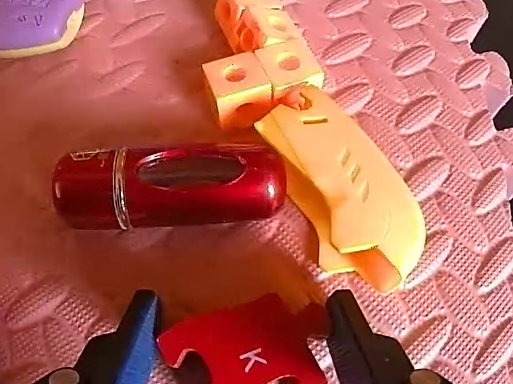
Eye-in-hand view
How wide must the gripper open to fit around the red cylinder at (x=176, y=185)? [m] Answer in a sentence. The red cylinder at (x=176, y=185) is roughly 0.023 m across.
